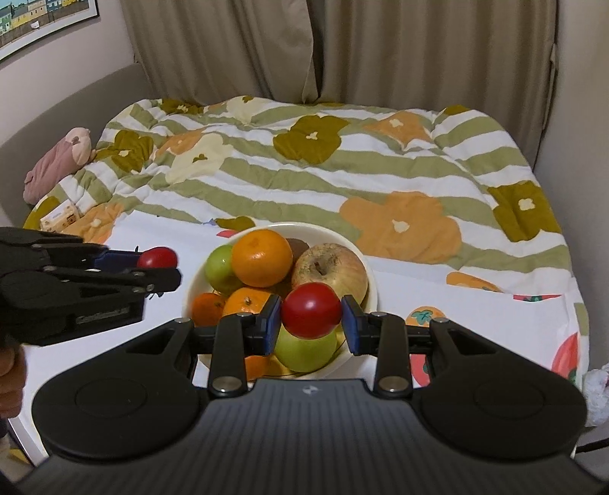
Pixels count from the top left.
Prompt: From where this photo was taken, how far away is pixel (190, 45)? Report lengths in centimeters. Digits only.
Response: 116.4

Prompt: Give me the range from the camera to pixel (182, 128). Report lengths in centimeters. Digits only.
Response: 115.3

Prompt: Which is nearer to the camera, would you say: pixel (434, 98) or pixel (445, 40)?
Response: pixel (445, 40)

Prompt: Not the pixel distance, the real one: how far is pixel (534, 164) from pixel (434, 98)? Report lengths in centimeters. Digits only.
Response: 56.4

Prompt: What is the depth value of pixel (507, 73)? Report lengths in centimeters. Digits only.
Response: 81.7

Prompt: Is it pixel (534, 164) or pixel (327, 176) that's closer to the camera?
Response: pixel (327, 176)

Prompt: Please give distance of pixel (190, 45) from pixel (182, 128). Report lengths in centimeters. Digits only.
Response: 52.1

